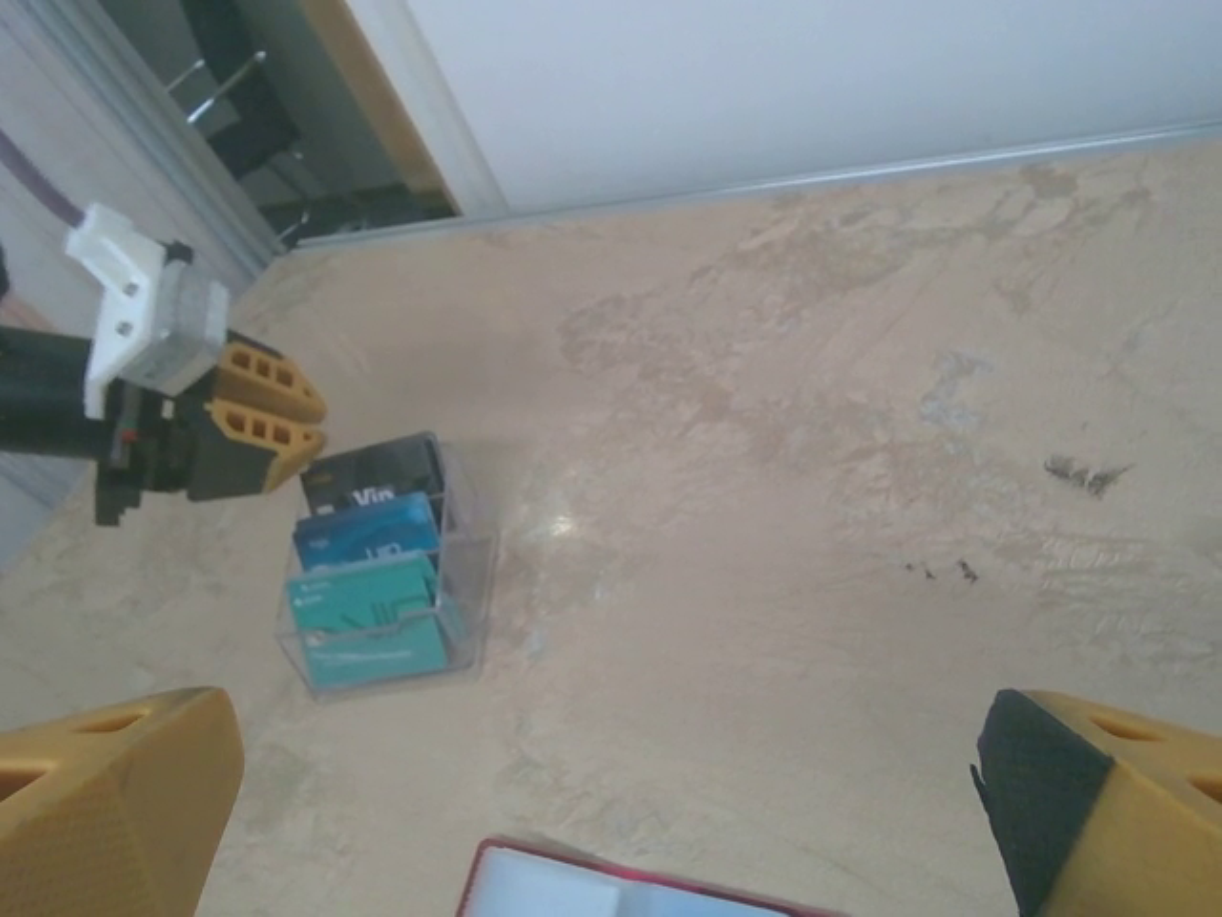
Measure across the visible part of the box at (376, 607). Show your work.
True size ≈ 13.4 cm
Opposite edges: (292, 663), (495, 531)
Apparent size = √((495 − 292)² + (663 − 531)²) = 242 px
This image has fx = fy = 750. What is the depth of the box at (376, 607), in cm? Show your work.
Depth = focal length × true size / apparent size = 750 × 13.4 / 242 = 41.5 cm
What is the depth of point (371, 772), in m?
0.38
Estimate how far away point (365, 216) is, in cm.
287.6
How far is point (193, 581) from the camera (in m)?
0.53
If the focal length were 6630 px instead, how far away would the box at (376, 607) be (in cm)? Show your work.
Depth = focal length × true size / apparent size = 6630 × 13.4 / 242 = 367.1 cm
